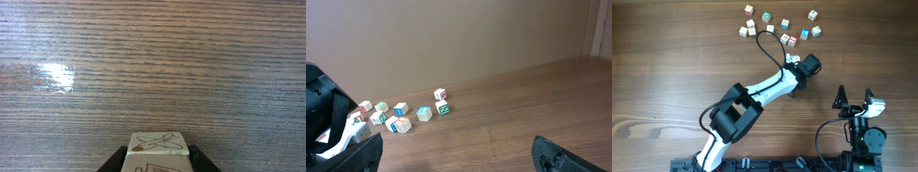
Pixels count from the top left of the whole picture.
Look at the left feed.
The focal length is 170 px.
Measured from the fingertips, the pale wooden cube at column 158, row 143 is 0.7 cm away.
